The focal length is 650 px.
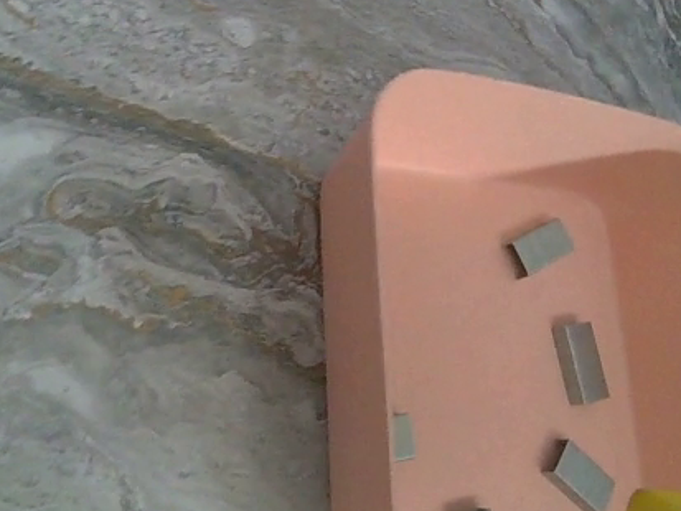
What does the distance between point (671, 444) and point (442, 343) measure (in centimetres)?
8.6

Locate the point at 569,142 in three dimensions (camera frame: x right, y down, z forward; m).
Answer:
(0.071, -0.035, 0.208)

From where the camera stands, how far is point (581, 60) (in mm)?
266

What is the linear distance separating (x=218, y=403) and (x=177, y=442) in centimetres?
1.4

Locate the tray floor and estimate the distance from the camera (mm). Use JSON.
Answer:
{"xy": [449, 299], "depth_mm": 204}

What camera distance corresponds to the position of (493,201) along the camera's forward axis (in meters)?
0.222

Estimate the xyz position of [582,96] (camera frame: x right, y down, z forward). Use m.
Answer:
(0.094, -0.061, 0.261)

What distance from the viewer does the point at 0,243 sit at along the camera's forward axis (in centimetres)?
15.0

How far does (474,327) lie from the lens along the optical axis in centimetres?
20.6

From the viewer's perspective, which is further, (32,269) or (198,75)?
(198,75)

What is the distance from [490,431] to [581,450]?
0.104 ft

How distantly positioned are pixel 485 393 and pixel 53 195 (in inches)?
5.40

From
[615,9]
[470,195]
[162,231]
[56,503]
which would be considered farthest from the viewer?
[615,9]

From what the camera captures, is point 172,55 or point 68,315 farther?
point 172,55

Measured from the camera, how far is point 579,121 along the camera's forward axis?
7.74 inches

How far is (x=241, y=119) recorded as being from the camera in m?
0.189

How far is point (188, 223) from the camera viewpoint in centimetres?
17.3

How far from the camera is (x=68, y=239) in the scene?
0.518 feet
